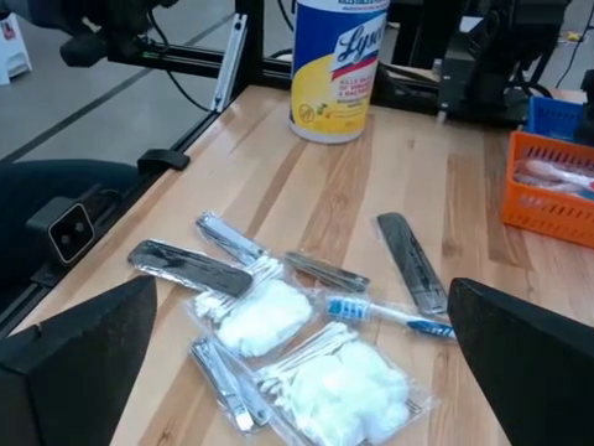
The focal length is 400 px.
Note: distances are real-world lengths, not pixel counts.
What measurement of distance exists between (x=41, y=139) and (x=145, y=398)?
85.73 inches

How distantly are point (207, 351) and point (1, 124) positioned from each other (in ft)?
8.000

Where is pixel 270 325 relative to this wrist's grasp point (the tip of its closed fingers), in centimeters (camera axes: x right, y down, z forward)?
(-2.2, 5.8, 19.1)

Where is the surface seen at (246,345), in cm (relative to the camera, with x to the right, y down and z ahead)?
(-3.7, 8.8, 29.0)

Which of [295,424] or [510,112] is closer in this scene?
[295,424]

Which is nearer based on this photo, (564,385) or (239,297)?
(564,385)

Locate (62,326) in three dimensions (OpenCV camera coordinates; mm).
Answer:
(-43, 19, 71)

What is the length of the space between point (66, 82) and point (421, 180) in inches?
107.42

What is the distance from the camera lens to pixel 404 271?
379 millimetres

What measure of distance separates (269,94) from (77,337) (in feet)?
2.039

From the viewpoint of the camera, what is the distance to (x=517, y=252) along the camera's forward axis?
1.351ft

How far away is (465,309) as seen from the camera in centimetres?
10.2

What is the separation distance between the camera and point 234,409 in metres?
0.268

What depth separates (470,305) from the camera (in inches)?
3.96

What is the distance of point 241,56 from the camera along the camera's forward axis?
630 mm

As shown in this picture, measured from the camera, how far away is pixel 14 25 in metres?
2.375

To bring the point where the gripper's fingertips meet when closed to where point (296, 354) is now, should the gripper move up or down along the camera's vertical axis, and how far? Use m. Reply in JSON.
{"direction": "down", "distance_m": 0.077}

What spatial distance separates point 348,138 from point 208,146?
7.26 inches

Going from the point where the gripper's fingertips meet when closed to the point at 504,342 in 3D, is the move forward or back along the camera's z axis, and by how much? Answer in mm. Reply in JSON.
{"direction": "back", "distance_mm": 21}

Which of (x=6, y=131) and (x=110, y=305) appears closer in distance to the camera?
(x=110, y=305)

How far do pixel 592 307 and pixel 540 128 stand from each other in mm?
279

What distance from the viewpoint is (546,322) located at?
0.268 feet

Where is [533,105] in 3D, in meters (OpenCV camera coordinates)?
(0.303, -0.150, 0.539)

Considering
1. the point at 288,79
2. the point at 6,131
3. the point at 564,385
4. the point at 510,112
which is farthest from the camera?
the point at 6,131

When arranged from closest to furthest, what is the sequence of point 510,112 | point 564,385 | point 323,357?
point 564,385
point 323,357
point 510,112

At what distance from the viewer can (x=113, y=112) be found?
2.236 metres

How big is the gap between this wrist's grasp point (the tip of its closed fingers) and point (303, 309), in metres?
0.211
